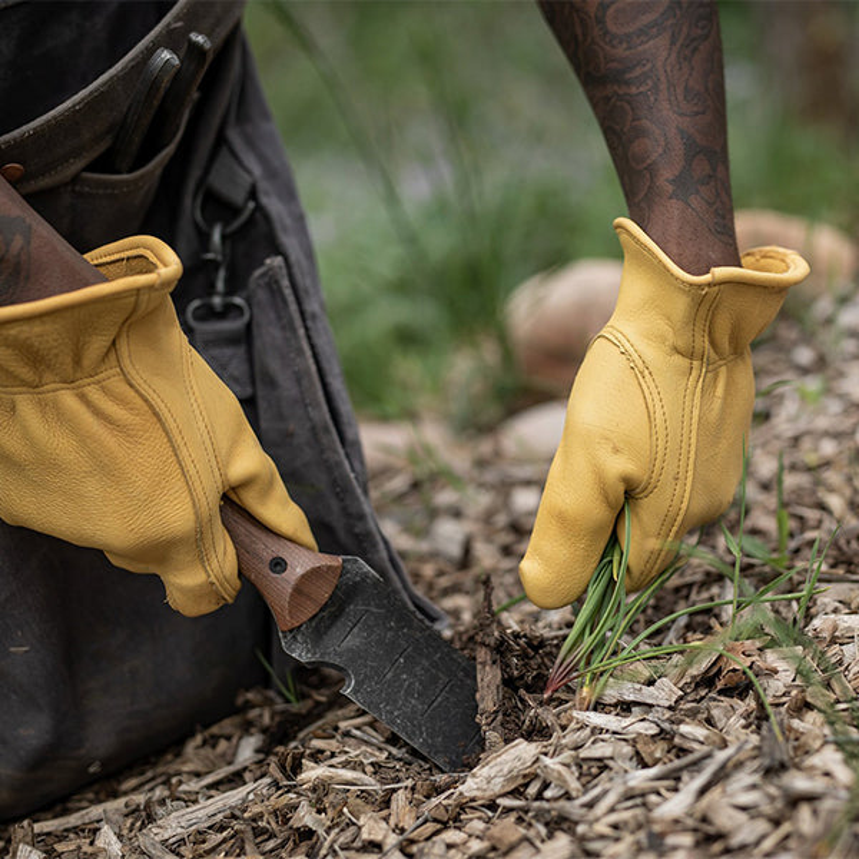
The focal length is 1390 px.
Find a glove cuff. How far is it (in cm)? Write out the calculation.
Position in the image: (700, 297)
Edge pixels: (620, 292), (783, 299)
Size in the image = sqrt((783 - 620)^2 + (299 - 292)^2) = 163 px
Actual size: about 8.3 cm
Distance = focal length * actual size / size in the image = 1390 * 8.3 / 163 = 70.8 cm
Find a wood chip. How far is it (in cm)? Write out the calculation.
Position in the image: (205, 812)
Edge pixels: (152, 836), (272, 779)
Size in the image = sqrt((272 - 152)^2 + (836 - 779)^2) = 133 px
Actual size: about 7.1 cm
Distance = focal length * actual size / size in the image = 1390 * 7.1 / 133 = 74.2 cm
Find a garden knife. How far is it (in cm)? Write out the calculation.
Position in the image: (362, 640)
Edge pixels: (222, 508), (480, 746)
Size in the image = sqrt((480 - 222)^2 + (746 - 508)^2) = 351 px
Actual size: about 18.7 cm
Distance = focal length * actual size / size in the image = 1390 * 18.7 / 351 = 74.1 cm
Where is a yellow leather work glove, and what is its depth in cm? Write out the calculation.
Position in the image: (654, 415)
Edge pixels: (563, 604), (749, 252)
Size in the image = sqrt((749 - 563)^2 + (604 - 252)^2) = 398 px
Actual size: about 20.4 cm
Distance = focal length * actual size / size in the image = 1390 * 20.4 / 398 = 71.2 cm
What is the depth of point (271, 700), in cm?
85.6
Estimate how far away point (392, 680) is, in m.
0.746
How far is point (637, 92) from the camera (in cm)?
74.5
